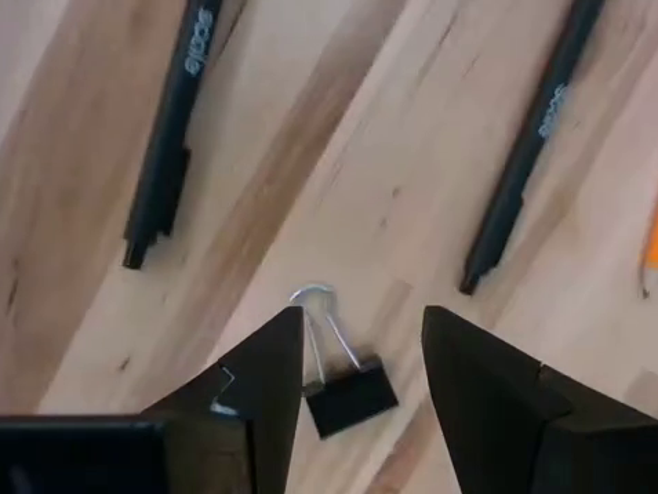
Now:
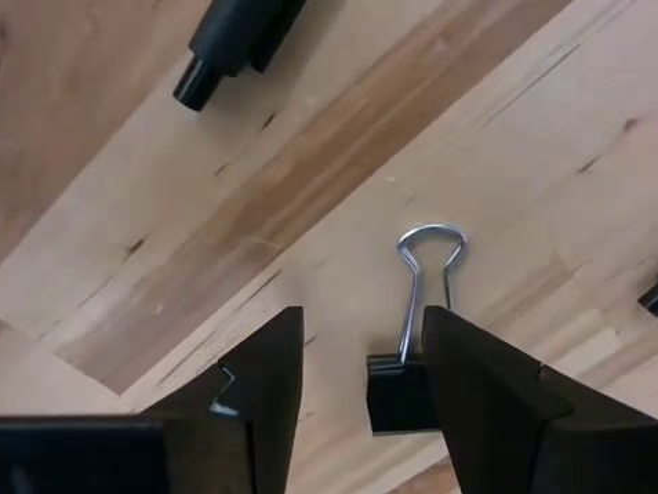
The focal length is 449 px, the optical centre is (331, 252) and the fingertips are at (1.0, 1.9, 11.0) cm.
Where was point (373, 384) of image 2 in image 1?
[308, 405]
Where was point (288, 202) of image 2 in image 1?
[212, 303]
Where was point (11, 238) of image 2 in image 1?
[45, 383]
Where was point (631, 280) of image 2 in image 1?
[450, 277]
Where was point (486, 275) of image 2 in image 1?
[355, 307]
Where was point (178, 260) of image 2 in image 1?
[154, 364]
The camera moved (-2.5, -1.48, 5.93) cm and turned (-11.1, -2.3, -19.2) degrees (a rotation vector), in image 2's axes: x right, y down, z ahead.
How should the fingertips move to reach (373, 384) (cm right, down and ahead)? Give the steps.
Match in image 1: (308, 405)
Lens distortion: small
Without the rotation = (308, 405) rotated by (11.1, 2.3, 19.2) degrees = (294, 302)
Shift in y = 302 - 384 = -82 px
Pixels from centre = 302 - 252 = 50 px
Depth = (focal length × move down - pixels from centre × move ahead) / shift = (449 × (-1.48) - 50 × 5.93) / (-82) = (-664.52 - 296.5) / (-82) = -961.02 / (-82) = 11.7 cm
Right of the camera = (x - centre x) × depth / focal length = (373 - 331) × 11.7 / 449 = 1.1 cm
Down from the camera = (y - centre y) × depth / focal length = (384 - 252) × 11.7 / 449 = 3.4 cm
From the fingertips = (right, down, depth) - fingertips = (1.1, 3.4, 11.7) - (1.0, 1.9, 11.0) = (0.1, 1.5, 0.7) cm
Between the fingers? maybe
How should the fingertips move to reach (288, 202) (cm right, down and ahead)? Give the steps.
Match in image 1: (212, 303)
Lens distortion: small
Without the rotation = (212, 303) rotated by (11.1, 2.3, 19.2) degrees = (235, 178)
Shift in x = 235 - 288 = -53 px
Pixels from centre = 235 - 331 = -96 px
Depth = (focal length × move right - pixels from centre × move ahead) / shift = (449 × (-2.5) - (-96) × 5.93) / (-53) = (-1122.5 - (-569.28)) / (-53) = -553.22 / (-53) = 10.4 cm
Right of the camera = (x - centre x) × depth / focal length = (288 - 331) × 10.4 / 449 = -1.0 cm
Down from the camera = (y - centre y) × depth / focal length = (202 - 252) × 10.4 / 449 = -1.2 cm
From the fingertips = (right, down, depth) - fingertips = (-1.0, -1.2, 10.4) - (1.0, 1.9, 11.0) = (-2.0, -3.1, -0.6) cm
Between the fingers? no
